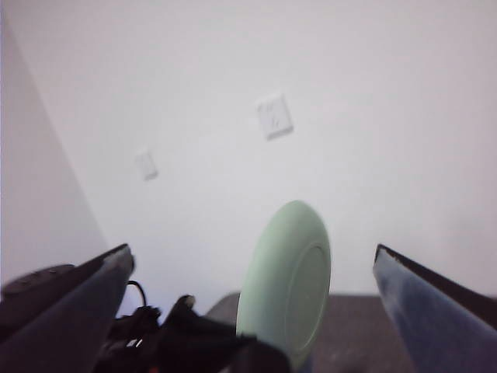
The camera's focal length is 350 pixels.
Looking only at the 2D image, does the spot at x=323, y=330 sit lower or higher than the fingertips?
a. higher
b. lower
b. lower
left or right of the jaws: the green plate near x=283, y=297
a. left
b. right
b. right
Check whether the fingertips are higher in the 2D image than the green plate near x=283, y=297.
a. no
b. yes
b. yes
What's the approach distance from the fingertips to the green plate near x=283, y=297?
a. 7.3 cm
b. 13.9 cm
b. 13.9 cm
